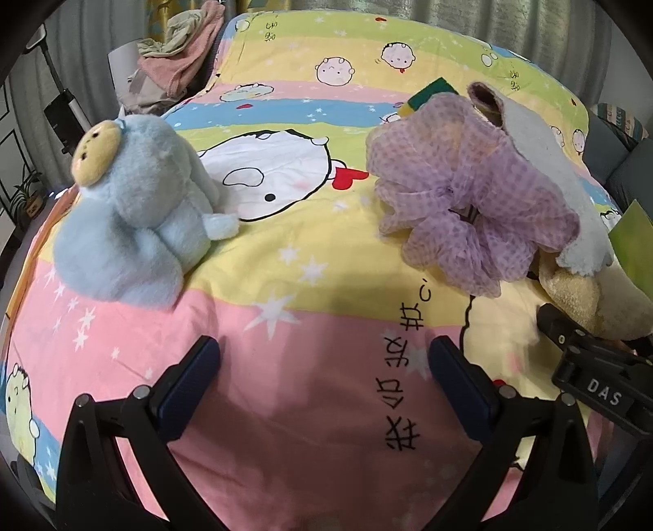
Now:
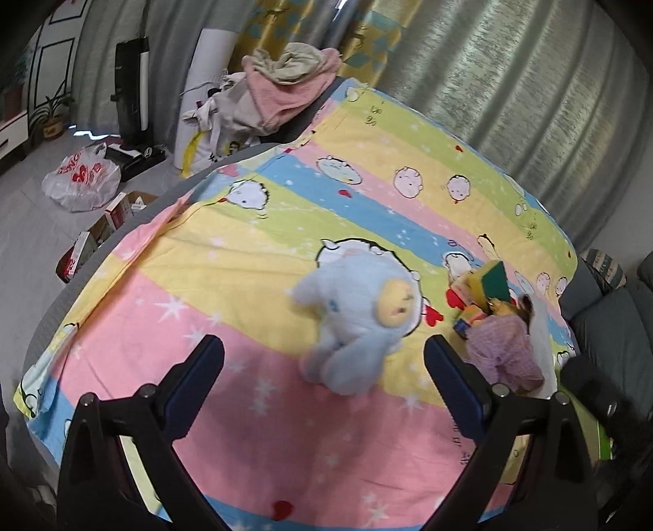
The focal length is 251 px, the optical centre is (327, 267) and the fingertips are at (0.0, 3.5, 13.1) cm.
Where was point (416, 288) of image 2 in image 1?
[318, 153]
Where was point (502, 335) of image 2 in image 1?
[431, 140]
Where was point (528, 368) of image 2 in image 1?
[519, 185]
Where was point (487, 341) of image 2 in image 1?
[400, 160]
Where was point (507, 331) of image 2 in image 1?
[437, 127]
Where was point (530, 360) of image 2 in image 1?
[516, 164]
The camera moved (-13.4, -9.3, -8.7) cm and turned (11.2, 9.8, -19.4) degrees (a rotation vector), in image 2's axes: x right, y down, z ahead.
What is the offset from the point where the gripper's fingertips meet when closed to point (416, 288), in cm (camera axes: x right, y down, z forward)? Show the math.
In image 1: (318, 153)
Lens distortion: small
With the camera's turn undone = (318, 153) rotated by (-11.2, -9.8, 19.4) degrees = (306, 203)
Parallax in x = 306 - 416 = -110 px
Pixels from centre = 306 - 327 = -21 px
Depth = (focal length * move right - pixels from centre * move ahead) / parallax = (251 * (-13.4) - (-21) * (-8.7)) / (-110) = (-3363.4 - 182.7) / (-110) = -3546.1 / (-110) = 32.2 cm
Right of the camera ~ 12.0 cm
Down from the camera ~ 2.8 cm
Offset = (right, down, depth) - fingertips = (12.0, 2.8, 32.2) - (0.0, 3.5, 13.1) = (12.0, -0.7, 19.1) cm
Would closing now pinch that exact spot? no
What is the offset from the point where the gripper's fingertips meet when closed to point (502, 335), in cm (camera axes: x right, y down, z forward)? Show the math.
In image 1: (431, 140)
Lens distortion: too large to triangulate
Estimated depth ~ 20.2 cm
Right of the camera ~ 17.8 cm
Down from the camera ~ 6.9 cm
Offset = (right, down, depth) - fingertips = (17.8, 6.9, 20.2) - (0.0, 3.5, 13.1) = (17.8, 3.4, 7.1) cm
Would closing now pinch that exact spot? no
